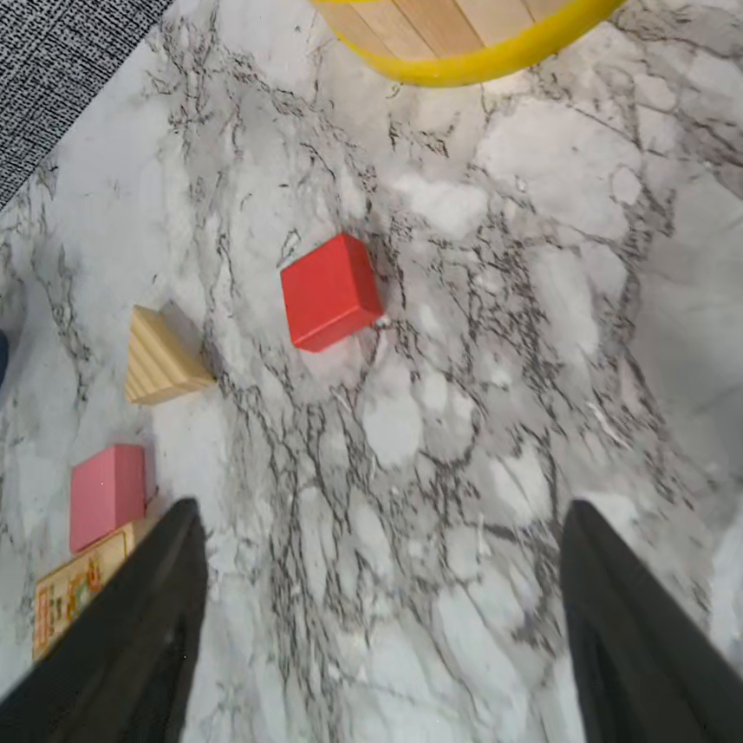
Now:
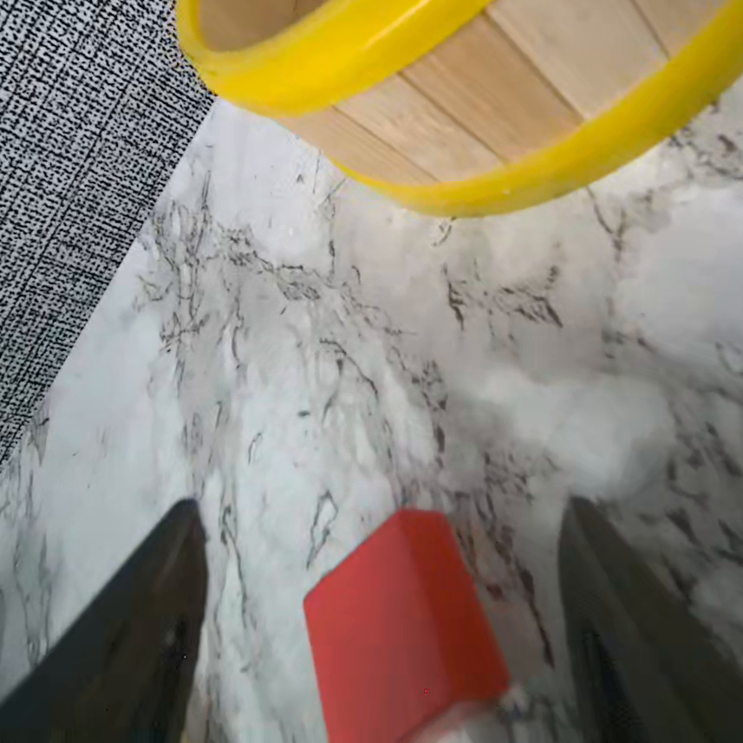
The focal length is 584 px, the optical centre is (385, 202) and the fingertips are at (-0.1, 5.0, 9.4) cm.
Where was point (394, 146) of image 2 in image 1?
[376, 33]
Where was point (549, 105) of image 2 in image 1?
[467, 33]
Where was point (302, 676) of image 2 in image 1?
[269, 315]
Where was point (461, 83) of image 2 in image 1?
[422, 11]
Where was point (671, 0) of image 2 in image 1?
out of view
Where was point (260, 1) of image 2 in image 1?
out of view
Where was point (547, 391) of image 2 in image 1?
[432, 188]
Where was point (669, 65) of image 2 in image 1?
[534, 27]
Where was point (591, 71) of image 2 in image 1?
[492, 21]
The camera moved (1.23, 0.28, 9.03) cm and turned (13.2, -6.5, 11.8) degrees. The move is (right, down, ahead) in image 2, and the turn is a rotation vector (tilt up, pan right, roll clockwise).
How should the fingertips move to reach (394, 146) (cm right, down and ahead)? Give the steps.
Match in image 1: (376, 33)
Lens distortion: small, but non-square pixels can throw off triangulation
Depth by eye ~ 12.5 cm
Right of the camera = (x - centre x) * depth / focal length = (394 - 385) * 12.5 / 584 = 0.2 cm
Down from the camera = (y - centre y) * depth / focal length = (146 - 202) * 12.5 / 584 = -1.2 cm
From the fingertips = (right, down, depth) - fingertips = (0.2, -1.2, 12.5) - (-0.1, 5.0, 9.4) = (0.3, -6.2, 3.1) cm
If I closed now, would that point be between the fingertips? no
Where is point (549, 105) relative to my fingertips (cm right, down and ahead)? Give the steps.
Match in image 1: (467, 33)
Lens distortion: small, but non-square pixels can throw off triangulation
Depth by eye ~ 10.9 cm
Right of the camera = (x - centre x) * depth / focal length = (549 - 385) * 10.9 / 584 = 3.1 cm
Down from the camera = (y - centre y) * depth / focal length = (105 - 202) * 10.9 / 584 = -1.8 cm
From the fingertips = (right, down, depth) - fingertips = (3.1, -1.8, 10.9) - (-0.1, 5.0, 9.4) = (3.2, -6.8, 1.5) cm
If I closed now, would that point be between the fingertips? no
